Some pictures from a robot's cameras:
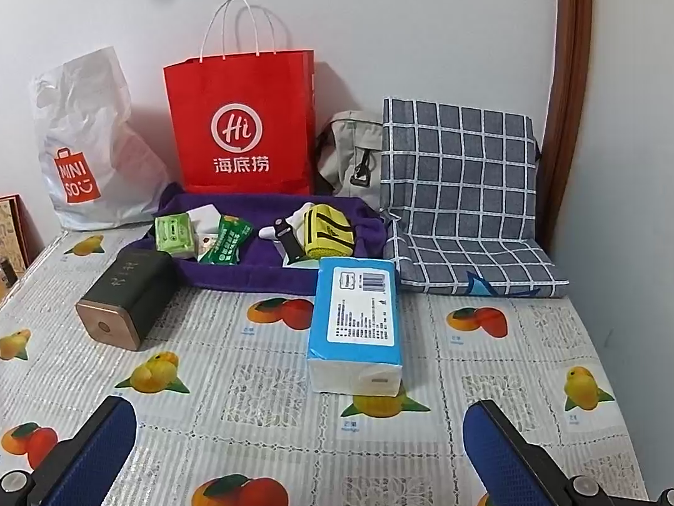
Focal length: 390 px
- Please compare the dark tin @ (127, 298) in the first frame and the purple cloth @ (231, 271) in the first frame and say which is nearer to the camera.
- Looking at the dark tin @ (127, 298) in the first frame and the purple cloth @ (231, 271) in the first frame, the camera sits closer to the dark tin.
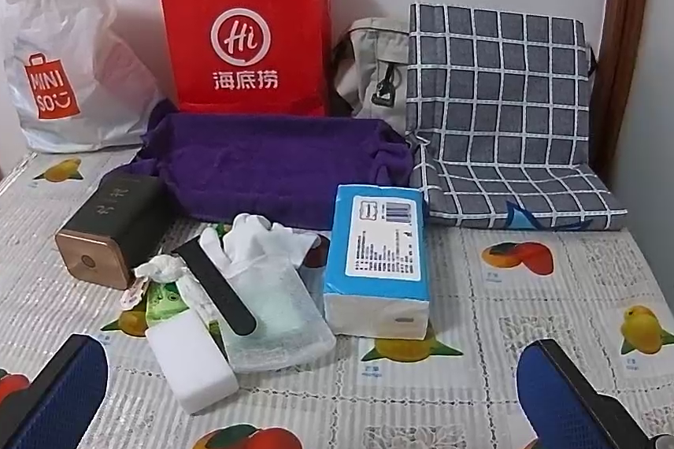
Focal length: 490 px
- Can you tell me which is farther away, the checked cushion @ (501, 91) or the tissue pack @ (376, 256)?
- Between the checked cushion @ (501, 91) and the tissue pack @ (376, 256), the more distant from the lens is the checked cushion.
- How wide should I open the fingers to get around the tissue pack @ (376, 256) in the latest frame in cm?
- The physical width of the tissue pack @ (376, 256) in the latest frame comes out to 9 cm.
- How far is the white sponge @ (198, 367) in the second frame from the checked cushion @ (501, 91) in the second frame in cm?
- A straight line from the white sponge @ (198, 367) in the second frame to the checked cushion @ (501, 91) in the second frame would be 51 cm long.
